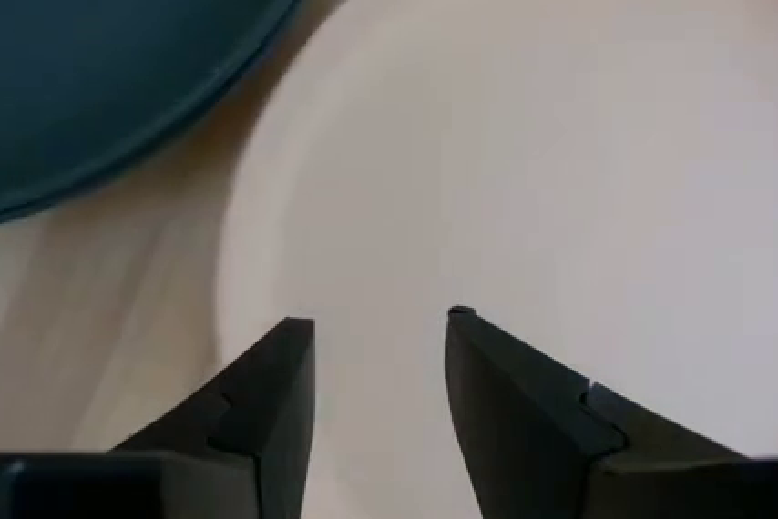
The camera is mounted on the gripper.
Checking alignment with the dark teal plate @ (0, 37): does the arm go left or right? Left.
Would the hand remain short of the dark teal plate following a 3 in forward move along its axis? No.
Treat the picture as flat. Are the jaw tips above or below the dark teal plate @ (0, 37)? Below.
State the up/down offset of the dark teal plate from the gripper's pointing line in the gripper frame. 1.9 in up.
